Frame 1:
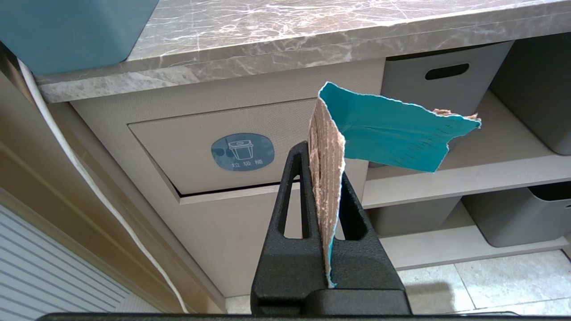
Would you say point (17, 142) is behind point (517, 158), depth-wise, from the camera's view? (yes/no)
no

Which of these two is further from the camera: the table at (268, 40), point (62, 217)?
point (62, 217)

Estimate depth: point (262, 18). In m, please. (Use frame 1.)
0.340 metres

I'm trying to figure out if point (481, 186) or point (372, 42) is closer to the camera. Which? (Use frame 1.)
point (372, 42)

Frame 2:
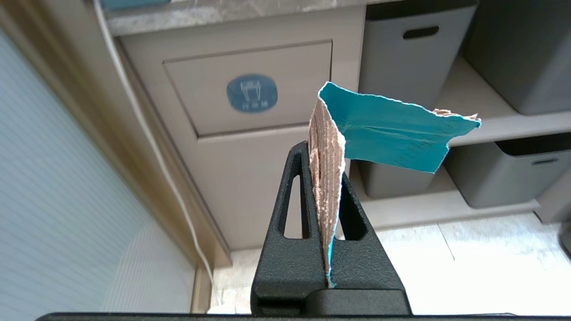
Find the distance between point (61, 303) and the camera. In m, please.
0.418 metres

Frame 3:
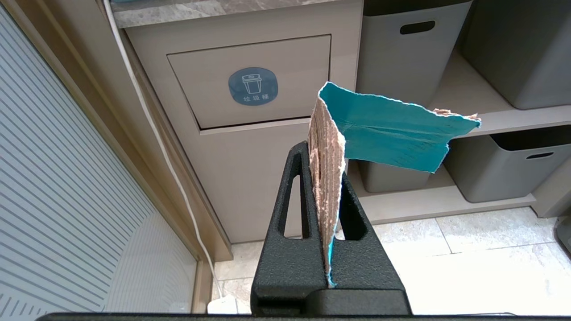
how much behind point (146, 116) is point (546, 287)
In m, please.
0.349 metres

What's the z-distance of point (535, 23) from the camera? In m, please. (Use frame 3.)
0.709 metres

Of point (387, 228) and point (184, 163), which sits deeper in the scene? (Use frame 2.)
point (387, 228)

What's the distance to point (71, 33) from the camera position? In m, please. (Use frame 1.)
0.272 metres

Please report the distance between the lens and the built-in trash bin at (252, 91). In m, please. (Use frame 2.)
0.590 metres

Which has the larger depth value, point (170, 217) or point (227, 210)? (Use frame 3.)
point (227, 210)

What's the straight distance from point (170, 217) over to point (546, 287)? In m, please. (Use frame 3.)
1.157 metres

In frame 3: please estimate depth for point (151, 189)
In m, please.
0.681 metres

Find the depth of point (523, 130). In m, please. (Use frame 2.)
0.768 metres

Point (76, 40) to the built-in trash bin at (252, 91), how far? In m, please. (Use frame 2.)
0.290 metres

